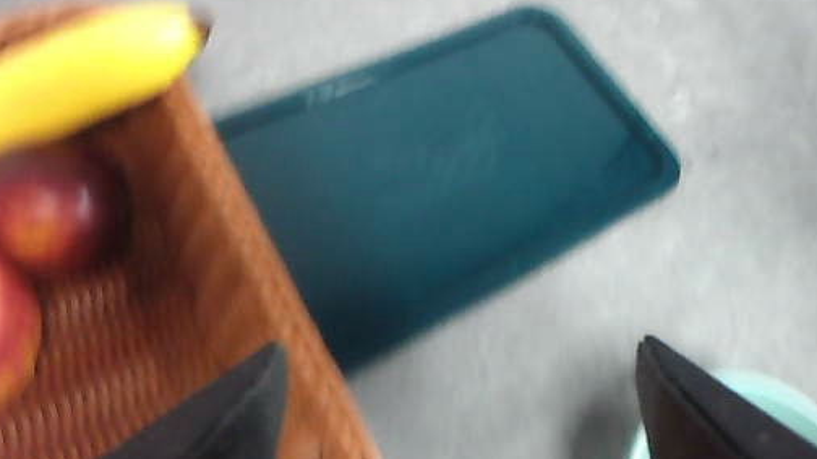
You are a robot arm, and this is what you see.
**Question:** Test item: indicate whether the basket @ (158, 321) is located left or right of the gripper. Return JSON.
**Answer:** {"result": "left"}

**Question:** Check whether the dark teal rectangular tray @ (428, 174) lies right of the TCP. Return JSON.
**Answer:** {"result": false}

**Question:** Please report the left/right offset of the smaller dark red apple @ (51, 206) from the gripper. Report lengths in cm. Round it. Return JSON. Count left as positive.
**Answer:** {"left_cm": 17}

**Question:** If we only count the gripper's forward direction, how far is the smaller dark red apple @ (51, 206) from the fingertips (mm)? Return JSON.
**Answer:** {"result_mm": 176}

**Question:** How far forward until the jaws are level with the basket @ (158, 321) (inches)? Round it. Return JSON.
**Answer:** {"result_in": 8}

